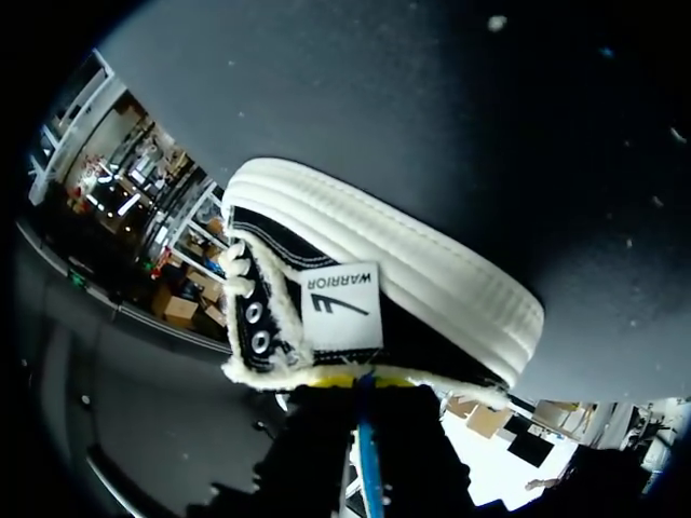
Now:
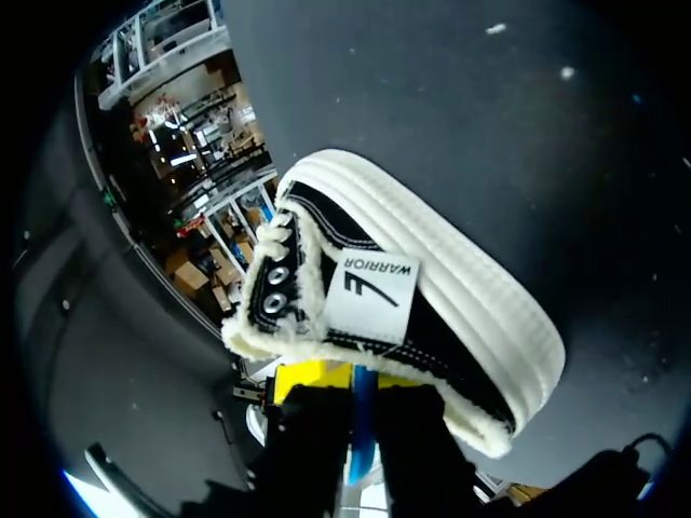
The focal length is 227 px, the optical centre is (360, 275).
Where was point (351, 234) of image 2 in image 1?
[305, 253]
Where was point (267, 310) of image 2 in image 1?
[257, 350]
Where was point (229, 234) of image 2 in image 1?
[199, 253]
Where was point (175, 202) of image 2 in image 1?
[137, 247]
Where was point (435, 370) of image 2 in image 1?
[418, 365]
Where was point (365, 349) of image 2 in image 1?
[351, 361]
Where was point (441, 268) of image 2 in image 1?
[398, 264]
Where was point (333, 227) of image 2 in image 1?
[285, 249]
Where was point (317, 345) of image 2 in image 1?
[310, 370]
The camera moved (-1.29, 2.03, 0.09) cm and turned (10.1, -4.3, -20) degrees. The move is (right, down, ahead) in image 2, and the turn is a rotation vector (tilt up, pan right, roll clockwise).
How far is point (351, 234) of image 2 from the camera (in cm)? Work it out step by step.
Same point in image 1: (305, 253)
Lens distortion: small
Without the rotation = (305, 253) rotated by (-10.1, 4.3, 20) degrees = (327, 278)
Parallax in y = 278 − 234 = 44 px
Pixels from centre = 278 − 275 = 3 px
Depth = (focal length × move down − pixels from centre × move ahead) / parallax = (227 × 2.03 − 3 × 0.09) / 44 = (460.81 − 0.27) / 44 = 460.54 / 44 = 10.5 cm
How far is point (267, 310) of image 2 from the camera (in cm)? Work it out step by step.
Same point in image 1: (257, 350)
Lens distortion: too large to triangulate
Depth by eye ≈ 9.5 cm
